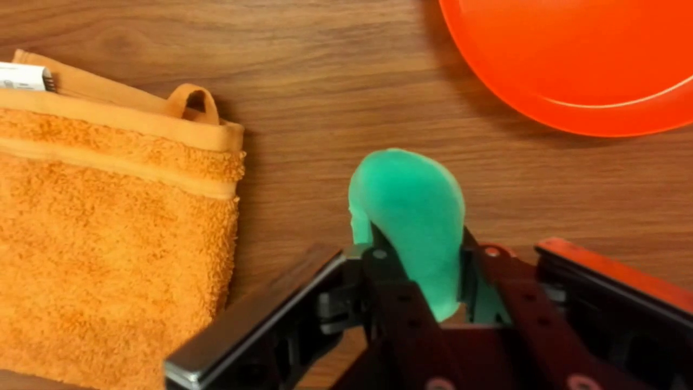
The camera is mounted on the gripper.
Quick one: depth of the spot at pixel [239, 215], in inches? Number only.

9.3

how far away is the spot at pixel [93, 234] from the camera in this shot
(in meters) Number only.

0.227

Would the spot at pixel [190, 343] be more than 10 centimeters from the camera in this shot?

no

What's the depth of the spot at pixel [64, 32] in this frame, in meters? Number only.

0.219

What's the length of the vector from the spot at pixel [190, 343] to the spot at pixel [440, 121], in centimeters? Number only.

17.2

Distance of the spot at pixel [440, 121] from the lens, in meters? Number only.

0.218

